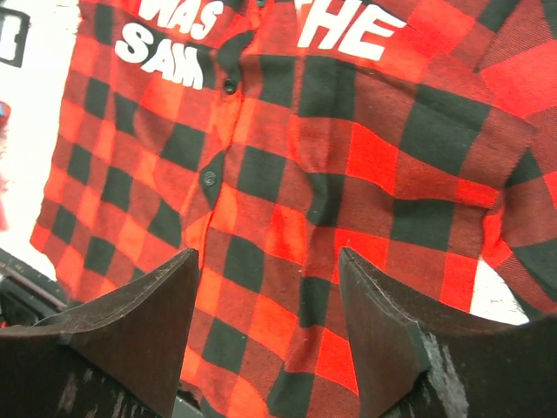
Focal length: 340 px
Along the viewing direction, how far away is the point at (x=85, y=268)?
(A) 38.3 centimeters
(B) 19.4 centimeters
(A) 38.3 centimeters
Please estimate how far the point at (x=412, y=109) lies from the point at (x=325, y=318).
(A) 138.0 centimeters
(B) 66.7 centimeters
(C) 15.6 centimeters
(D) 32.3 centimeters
(C) 15.6 centimeters
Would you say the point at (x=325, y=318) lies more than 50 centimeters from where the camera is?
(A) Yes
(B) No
(B) No
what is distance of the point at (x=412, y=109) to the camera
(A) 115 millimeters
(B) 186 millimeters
(B) 186 millimeters
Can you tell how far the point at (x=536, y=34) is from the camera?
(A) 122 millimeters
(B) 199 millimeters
(B) 199 millimeters
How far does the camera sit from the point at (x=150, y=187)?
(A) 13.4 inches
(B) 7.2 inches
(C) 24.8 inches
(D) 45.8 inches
(A) 13.4 inches
